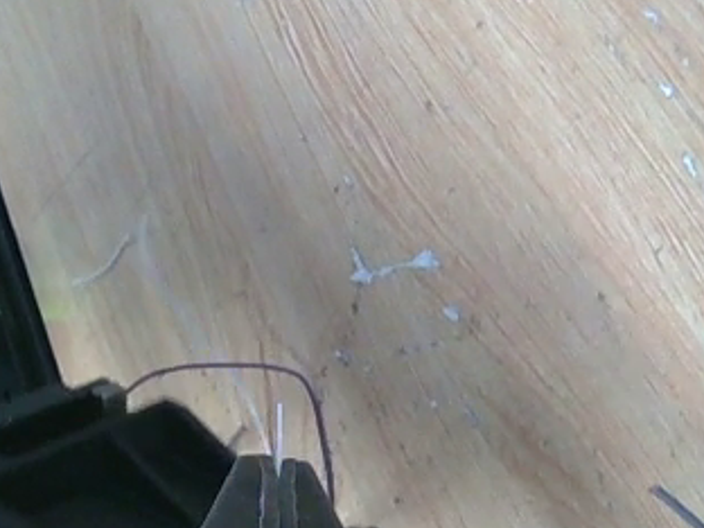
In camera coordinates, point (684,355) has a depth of 0.276 m.
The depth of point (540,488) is 0.294 m.
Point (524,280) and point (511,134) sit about 0.054 m from each other.
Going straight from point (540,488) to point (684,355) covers 0.064 m.
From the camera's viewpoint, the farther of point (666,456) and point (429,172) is point (429,172).
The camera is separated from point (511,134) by 0.329 m.
